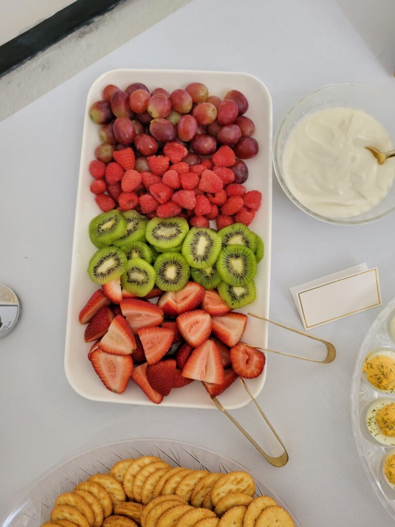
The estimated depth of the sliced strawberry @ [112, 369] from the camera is 76.5 cm.
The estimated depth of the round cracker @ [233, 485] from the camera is 72.6 cm.
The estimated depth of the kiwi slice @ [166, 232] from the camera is 77.4 cm.
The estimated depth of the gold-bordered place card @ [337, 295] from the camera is 78.2 cm.
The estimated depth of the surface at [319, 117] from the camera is 78.3 cm.
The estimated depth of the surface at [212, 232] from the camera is 77.6 cm.
